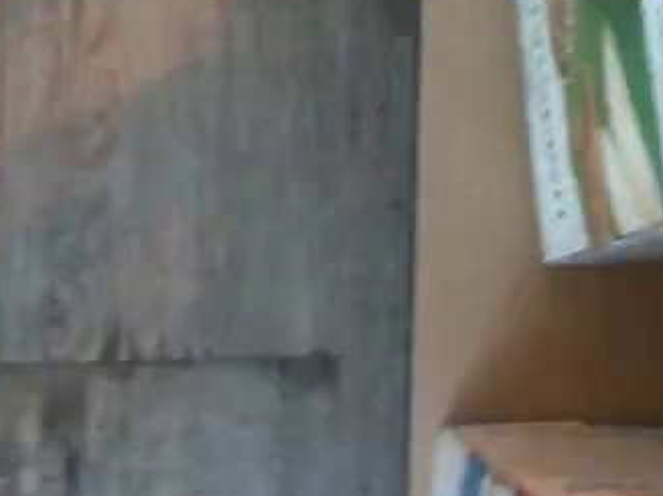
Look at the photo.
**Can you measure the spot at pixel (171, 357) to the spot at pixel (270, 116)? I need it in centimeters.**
9.2 centimeters

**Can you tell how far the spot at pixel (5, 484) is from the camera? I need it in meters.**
0.435 meters

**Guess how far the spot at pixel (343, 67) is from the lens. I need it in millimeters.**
440 millimeters

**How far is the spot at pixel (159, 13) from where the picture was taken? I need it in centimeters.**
44.6 centimeters

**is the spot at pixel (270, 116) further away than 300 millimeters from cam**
yes

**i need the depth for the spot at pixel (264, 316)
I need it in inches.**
17.1 inches

